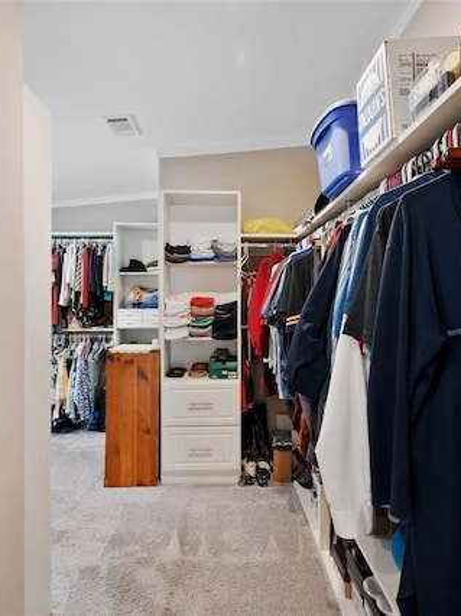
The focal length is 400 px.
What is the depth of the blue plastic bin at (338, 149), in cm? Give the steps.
Edges: (332, 105), (338, 195)
Real span ≈ 36.7 cm
Apparent span = √((338 − 332)² + (195 − 105)²) = 90 px
Depth = focal length × real span / apparent span = 400 × 36.7 / 90 = 163.1 cm
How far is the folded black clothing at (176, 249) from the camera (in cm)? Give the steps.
Edges: (164, 248), (191, 250)
Real span ≈ 20.3 cm
Apparent span = √((191 − 164)² + (250 − 248)²) = 27 px
Depth = focal length × real span / apparent span = 400 × 20.3 / 27 = 300.7 cm
